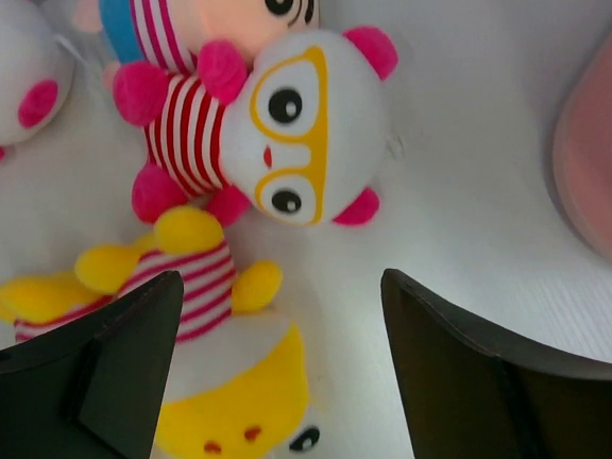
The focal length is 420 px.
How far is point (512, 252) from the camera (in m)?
0.299
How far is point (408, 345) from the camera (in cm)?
11.7
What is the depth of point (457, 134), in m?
0.310
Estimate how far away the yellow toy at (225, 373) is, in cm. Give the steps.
True size ≈ 16.2 cm
Endpoints: (155, 224), (264, 456)
Size in pixels = √((264 - 155)² + (456 - 224)²) = 256 px
Distance = focal length · true size / size in pixels = 420 · 16.2 / 256 = 26.6 cm
